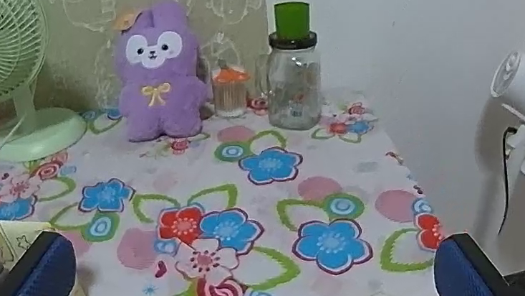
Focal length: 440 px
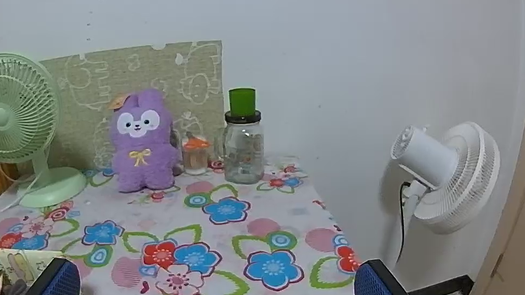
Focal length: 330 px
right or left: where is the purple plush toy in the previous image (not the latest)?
Left
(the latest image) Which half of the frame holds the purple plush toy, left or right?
Left
